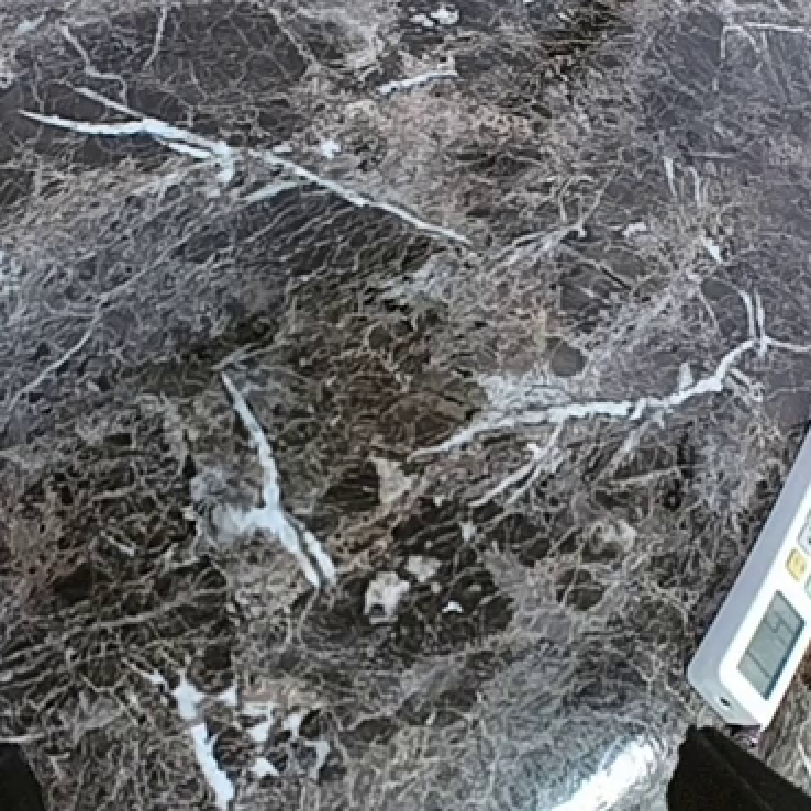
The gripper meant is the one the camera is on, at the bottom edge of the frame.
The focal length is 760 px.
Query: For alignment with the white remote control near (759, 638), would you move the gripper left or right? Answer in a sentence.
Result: To grasp the white remote control near (759, 638), the jaws have to slide right.
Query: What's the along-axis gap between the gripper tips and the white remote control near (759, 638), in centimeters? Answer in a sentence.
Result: Along where the gripper points, the separation between its tips and the white remote control near (759, 638) is 11.6 cm.
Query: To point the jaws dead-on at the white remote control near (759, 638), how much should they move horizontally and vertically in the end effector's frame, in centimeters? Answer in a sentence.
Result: To center the white remote control near (759, 638) on the tool axis, the gripper moves 14.7 cm right and 9.0 cm down.
